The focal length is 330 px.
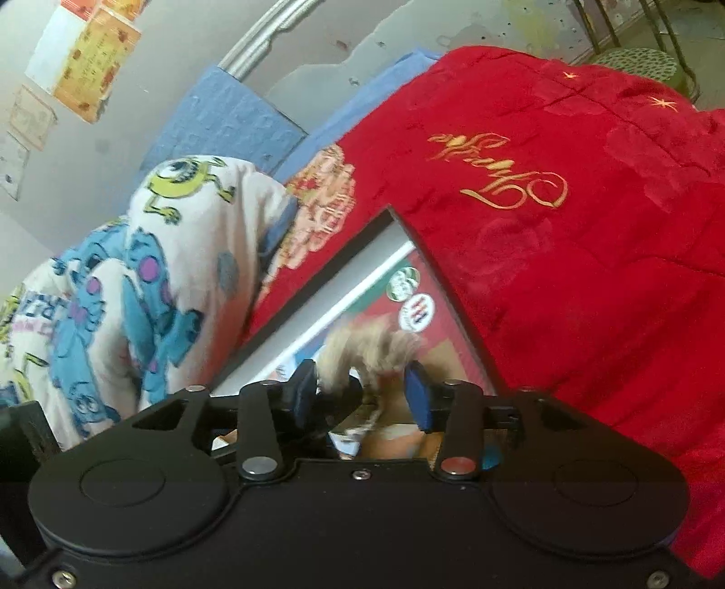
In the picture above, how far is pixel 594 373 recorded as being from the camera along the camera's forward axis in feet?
0.38

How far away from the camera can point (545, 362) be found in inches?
5.42

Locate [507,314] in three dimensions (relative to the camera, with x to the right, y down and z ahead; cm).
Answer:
(7.8, 1.6, 16.7)

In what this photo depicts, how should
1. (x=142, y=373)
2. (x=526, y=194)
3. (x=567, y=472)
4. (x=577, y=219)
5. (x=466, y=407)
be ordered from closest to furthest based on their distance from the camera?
(x=567, y=472)
(x=466, y=407)
(x=577, y=219)
(x=526, y=194)
(x=142, y=373)

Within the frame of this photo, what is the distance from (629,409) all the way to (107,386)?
601mm

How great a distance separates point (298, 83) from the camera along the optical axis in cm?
86.2

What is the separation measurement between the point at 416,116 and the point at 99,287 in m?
0.55

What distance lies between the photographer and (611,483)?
0.04 metres

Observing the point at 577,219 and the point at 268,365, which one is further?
the point at 268,365

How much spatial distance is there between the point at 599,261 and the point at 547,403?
10.8 centimetres

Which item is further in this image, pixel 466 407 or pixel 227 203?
pixel 227 203

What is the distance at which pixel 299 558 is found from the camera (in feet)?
0.11

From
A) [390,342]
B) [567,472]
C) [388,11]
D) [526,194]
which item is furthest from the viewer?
[388,11]

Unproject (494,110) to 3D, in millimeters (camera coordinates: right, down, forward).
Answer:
(136, -177, 292)

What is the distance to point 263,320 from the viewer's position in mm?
429

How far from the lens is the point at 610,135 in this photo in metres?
0.17

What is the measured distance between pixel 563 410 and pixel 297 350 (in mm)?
267

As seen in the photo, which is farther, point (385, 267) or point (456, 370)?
point (385, 267)

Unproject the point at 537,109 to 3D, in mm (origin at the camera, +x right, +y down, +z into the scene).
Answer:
(161, -159, 247)

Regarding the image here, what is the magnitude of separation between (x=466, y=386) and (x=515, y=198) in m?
0.16

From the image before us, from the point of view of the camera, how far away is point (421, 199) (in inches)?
11.16

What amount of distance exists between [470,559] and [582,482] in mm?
27

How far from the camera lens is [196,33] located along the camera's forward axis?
0.70m
